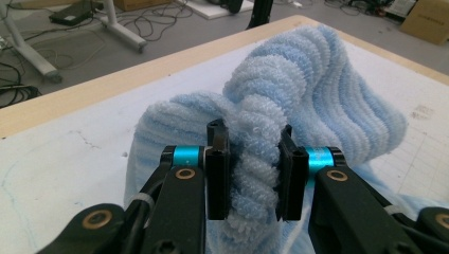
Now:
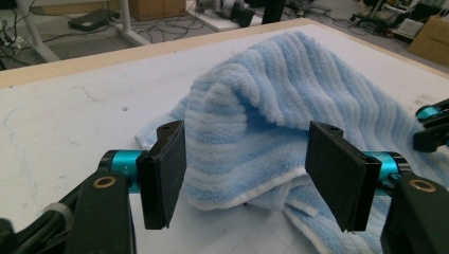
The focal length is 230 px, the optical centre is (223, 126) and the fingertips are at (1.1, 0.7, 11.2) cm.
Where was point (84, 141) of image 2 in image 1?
[87, 200]
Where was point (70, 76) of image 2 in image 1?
[64, 117]
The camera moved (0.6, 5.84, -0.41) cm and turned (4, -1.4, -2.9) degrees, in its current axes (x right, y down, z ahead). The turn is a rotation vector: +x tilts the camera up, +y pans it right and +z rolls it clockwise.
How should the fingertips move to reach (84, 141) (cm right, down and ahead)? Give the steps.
Match in image 1: (87, 200)
Lens distortion: small
With the camera's turn undone = (87, 200) rotated by (-4, 1.4, 2.9) degrees = (87, 210)
Disparity in y = 210 - 141 = 69 px
Pixels from centre = 210 - 126 = 84 px
Depth = (focal length * move down - pixels from centre * move ahead) / disparity = (230 * 5.84 - 84 * (-0.41)) / 69 = (1343.2 - (-34.44)) / 69 = 1377.64 / 69 = 20.0 cm
Right of the camera ≈ -12.3 cm
Down from the camera ≈ 1.3 cm
From the fingertips = (right, down, depth) - fingertips = (-12.3, 1.3, 20.0) - (1.1, 0.7, 11.2) = (-13.4, 0.6, 8.8) cm
Is that point where the fingertips would close? no
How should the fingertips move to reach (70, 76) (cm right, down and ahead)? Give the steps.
Match in image 1: (64, 117)
Lens distortion: small
With the camera's turn undone = (64, 117) rotated by (-4, 1.4, 2.9) degrees = (73, 125)
Disparity in y = 125 - 76 = 49 px
Pixels from centre = 125 - 126 = -1 px
Depth = (focal length * move down - pixels from centre * move ahead) / disparity = (230 * 5.84 - (-1) * (-0.41)) / 49 = (1343.2 - 0.41) / 49 = 1342.79 / 49 = 27.4 cm
Right of the camera ≈ -18.5 cm
Down from the camera ≈ -5.9 cm
From the fingertips = (right, down, depth) - fingertips = (-18.5, -5.9, 27.4) - (1.1, 0.7, 11.2) = (-19.6, -6.6, 16.2) cm
Is that point where the fingertips would close? no
